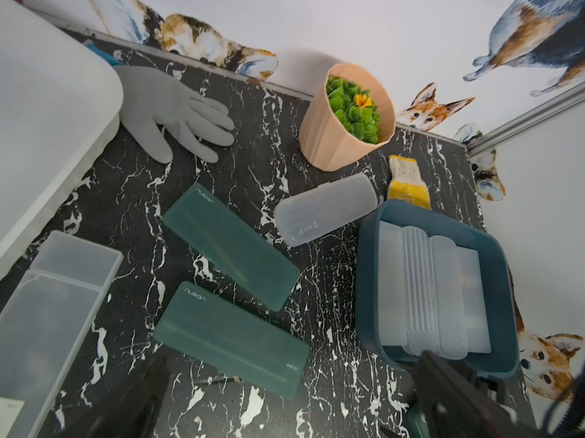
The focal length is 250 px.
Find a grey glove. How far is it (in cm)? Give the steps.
Position in the image: (170, 110)
Edges: (135, 140), (170, 75)
Size in pixels = √((170 − 135)² + (140 − 75)²) = 74 px
Physical size ≈ 10.8 cm
Distance = focal length × physical size / size in pixels = 250 × 10.8 / 74 = 36.5 cm
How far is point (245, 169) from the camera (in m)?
0.415
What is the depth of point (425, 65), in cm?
50.7
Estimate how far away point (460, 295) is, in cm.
50.6
